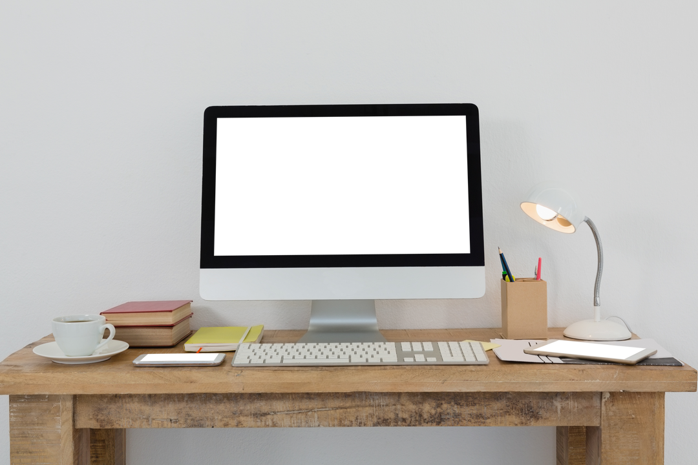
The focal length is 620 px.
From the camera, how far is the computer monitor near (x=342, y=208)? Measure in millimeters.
Its depth is about 1140 mm.
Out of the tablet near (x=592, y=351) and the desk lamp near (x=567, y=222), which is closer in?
Going with the tablet.
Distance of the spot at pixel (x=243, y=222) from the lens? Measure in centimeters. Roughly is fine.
114 cm or so.
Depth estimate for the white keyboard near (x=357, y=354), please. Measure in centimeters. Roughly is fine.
It's 103 cm away.
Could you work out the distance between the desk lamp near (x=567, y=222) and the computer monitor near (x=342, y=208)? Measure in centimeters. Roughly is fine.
45 cm
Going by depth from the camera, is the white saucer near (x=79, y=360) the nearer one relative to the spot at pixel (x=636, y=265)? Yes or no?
yes
